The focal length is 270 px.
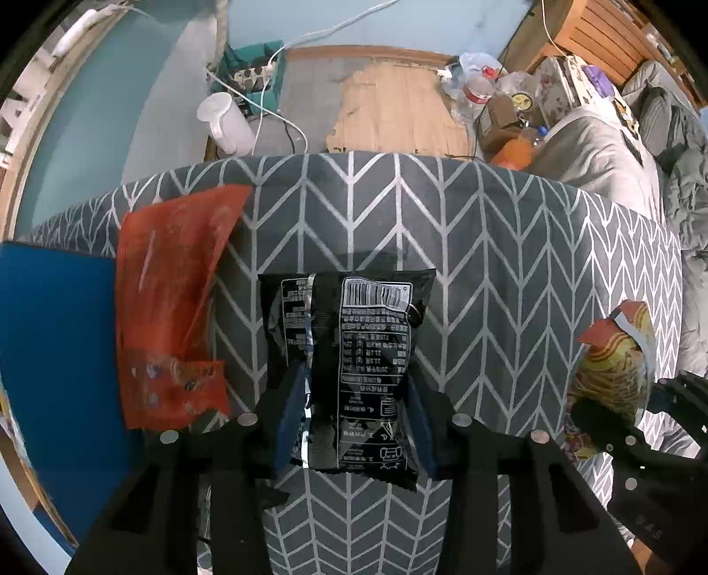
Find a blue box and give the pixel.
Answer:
[53, 354]

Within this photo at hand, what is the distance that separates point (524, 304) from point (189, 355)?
20.0 cm

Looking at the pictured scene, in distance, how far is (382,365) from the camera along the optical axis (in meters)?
0.108

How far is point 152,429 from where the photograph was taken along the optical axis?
127 mm

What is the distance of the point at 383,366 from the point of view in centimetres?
10.8

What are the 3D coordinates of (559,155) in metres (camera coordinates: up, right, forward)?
(0.450, 0.654, 0.578)

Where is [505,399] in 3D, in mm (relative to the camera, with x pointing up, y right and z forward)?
(-66, 101, 148)

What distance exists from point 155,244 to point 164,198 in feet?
0.158

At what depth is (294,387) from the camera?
0.318ft

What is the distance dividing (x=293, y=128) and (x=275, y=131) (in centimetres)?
6.7

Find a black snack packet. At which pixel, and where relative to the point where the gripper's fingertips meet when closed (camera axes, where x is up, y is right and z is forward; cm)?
(354, 366), offset (0.6, 0.1, -2.0)

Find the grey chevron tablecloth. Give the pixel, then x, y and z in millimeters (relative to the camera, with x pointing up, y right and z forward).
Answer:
(487,264), at (20, 81, 148)

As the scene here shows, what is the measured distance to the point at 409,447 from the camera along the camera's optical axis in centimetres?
10.4

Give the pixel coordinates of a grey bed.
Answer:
[619, 155]

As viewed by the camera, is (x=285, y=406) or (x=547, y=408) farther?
(x=547, y=408)

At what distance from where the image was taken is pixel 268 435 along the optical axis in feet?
0.237

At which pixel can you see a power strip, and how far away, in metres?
(257, 74), 0.747 metres

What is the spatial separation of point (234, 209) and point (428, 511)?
0.778ft

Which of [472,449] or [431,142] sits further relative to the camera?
[431,142]

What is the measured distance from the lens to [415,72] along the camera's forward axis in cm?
84.9

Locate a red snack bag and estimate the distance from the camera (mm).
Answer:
[173, 301], 116 mm

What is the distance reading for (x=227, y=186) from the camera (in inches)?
5.20
